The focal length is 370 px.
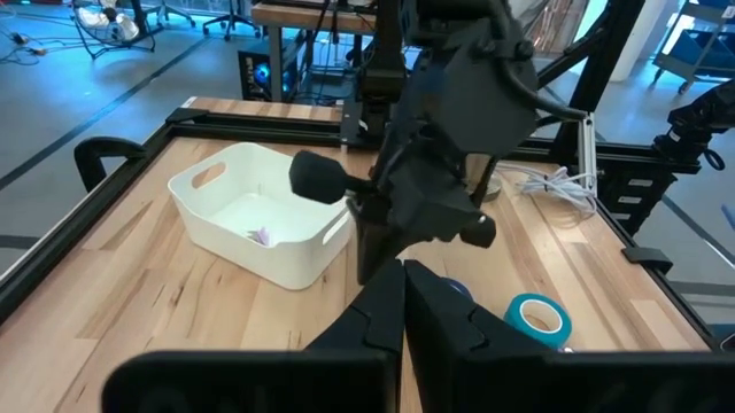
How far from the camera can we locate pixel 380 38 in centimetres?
55.2

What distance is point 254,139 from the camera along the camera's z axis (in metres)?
0.685

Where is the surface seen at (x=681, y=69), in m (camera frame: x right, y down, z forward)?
(3.058, -1.382, 3.610)

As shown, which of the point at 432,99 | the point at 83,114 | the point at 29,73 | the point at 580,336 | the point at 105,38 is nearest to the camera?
the point at 432,99

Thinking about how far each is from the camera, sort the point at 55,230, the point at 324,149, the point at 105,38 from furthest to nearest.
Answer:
1. the point at 105,38
2. the point at 324,149
3. the point at 55,230

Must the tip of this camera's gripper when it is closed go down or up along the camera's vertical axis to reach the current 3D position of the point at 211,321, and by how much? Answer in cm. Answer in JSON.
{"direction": "down", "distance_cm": 9.4}

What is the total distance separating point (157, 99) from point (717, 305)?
3.586 meters

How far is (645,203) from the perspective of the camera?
75.8 centimetres

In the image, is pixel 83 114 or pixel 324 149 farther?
pixel 83 114

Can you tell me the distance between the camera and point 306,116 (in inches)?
31.08

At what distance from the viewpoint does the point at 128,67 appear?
330.9 cm

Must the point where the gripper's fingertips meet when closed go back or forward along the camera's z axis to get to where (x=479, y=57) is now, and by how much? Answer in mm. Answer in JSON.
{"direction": "forward", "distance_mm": 105}

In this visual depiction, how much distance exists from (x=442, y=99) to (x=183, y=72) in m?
3.711

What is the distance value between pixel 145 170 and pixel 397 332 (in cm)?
62.9

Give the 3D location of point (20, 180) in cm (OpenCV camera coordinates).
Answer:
(-181.1, -15.3, 190.6)

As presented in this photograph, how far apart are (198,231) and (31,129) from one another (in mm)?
2761

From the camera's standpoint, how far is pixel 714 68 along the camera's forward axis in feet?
11.463

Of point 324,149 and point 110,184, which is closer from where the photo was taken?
point 110,184

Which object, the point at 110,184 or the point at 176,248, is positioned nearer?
the point at 176,248

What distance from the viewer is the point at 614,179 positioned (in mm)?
725

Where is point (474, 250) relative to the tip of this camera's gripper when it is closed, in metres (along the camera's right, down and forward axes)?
(0.129, 0.035, 0.385)

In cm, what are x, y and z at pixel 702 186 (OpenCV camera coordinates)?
(221.1, -15.8, 244.7)

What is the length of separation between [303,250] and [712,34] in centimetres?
473.3

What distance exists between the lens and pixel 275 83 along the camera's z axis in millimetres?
1889

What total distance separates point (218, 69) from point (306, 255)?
11.896ft

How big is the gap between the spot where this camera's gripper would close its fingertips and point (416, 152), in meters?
0.186

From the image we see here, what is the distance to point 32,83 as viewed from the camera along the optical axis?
9.424 ft
